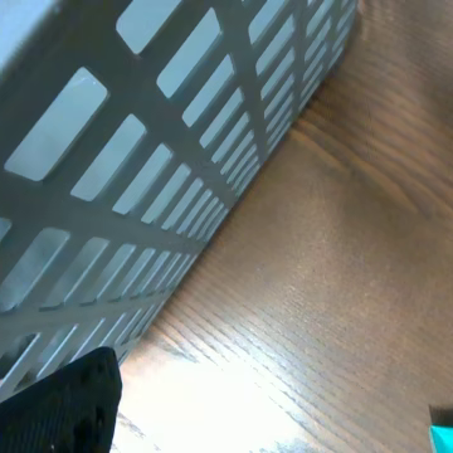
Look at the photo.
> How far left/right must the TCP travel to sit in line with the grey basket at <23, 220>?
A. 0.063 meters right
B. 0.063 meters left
B
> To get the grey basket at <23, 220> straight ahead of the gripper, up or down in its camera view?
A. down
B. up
B
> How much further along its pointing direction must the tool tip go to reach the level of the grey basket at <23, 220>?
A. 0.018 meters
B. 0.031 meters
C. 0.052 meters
A
